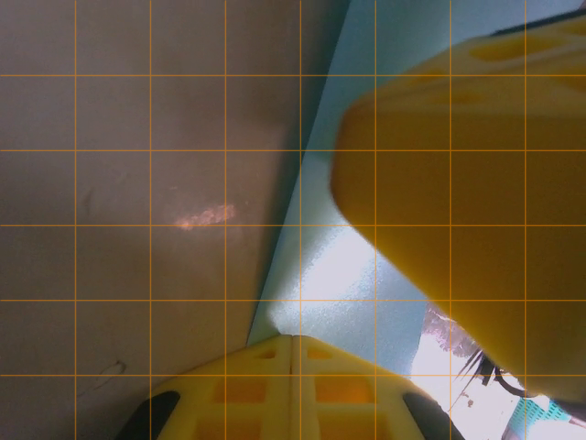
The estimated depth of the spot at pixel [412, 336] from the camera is 166 millimetres.
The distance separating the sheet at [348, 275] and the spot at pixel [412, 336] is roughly 83 millimetres.
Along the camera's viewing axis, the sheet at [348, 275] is 104 millimetres out.
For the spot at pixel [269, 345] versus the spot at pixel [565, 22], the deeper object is the spot at pixel [269, 345].
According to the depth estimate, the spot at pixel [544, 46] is 54 millimetres from the camera.
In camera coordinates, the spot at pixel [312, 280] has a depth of 92 millimetres.
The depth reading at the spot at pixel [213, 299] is 71 millimetres.
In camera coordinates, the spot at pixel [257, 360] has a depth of 77 millimetres.
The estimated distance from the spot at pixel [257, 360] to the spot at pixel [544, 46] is 76 millimetres.
